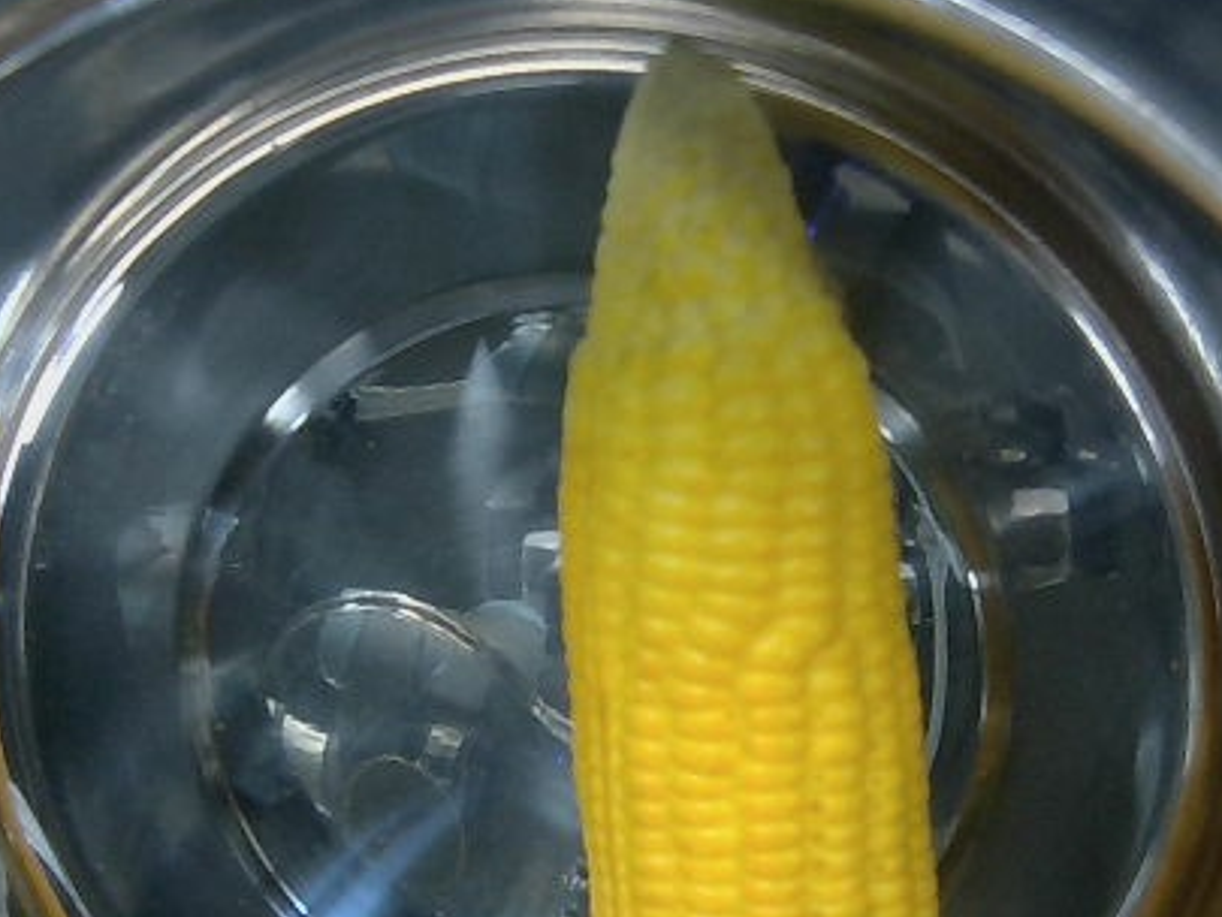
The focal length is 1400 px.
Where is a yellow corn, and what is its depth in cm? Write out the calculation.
Position in the image: (740, 637)
Edges: (571, 674), (910, 643)
Apparent size = sqrt((910 - 571)^2 + (674 - 643)^2) = 340 px
True size: about 4.4 cm
Distance = focal length * true size / apparent size = 1400 * 4.4 / 340 = 18.1 cm
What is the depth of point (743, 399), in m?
0.17
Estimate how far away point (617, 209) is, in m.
0.17
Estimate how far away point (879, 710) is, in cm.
17.9
